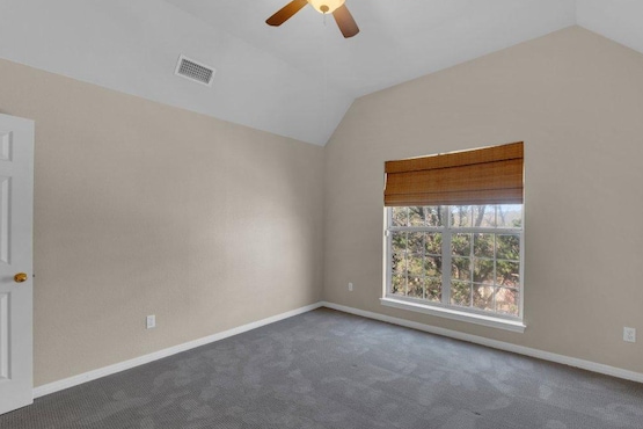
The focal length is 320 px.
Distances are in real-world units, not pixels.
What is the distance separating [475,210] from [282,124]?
250cm

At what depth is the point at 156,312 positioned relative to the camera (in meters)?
2.99

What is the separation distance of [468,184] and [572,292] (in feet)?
4.40

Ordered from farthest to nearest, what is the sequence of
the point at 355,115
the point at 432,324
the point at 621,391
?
the point at 355,115, the point at 432,324, the point at 621,391

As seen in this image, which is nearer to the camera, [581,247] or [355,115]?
[581,247]

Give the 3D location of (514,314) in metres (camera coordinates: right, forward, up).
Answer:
(1.95, 3.16, -1.01)

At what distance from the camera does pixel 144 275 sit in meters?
2.92

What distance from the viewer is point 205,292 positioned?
3.37m

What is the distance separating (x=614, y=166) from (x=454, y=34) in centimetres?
176

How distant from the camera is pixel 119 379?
257 cm

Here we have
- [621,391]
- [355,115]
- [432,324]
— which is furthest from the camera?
[355,115]

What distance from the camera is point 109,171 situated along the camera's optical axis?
2728 mm

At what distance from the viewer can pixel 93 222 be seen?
8.64 ft

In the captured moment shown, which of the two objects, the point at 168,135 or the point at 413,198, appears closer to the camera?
the point at 168,135

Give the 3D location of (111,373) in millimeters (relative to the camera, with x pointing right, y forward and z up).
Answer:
(-1750, 2664, -1331)

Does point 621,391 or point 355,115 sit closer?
point 621,391

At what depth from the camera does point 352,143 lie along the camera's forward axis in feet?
14.5

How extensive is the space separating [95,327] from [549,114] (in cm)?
436

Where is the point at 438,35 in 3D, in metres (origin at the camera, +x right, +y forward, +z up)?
(1.07, 2.94, 1.64)

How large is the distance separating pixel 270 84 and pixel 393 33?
4.46 ft

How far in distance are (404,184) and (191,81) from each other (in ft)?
8.34

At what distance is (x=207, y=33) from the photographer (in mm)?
2764

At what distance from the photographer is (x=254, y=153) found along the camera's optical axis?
12.7ft
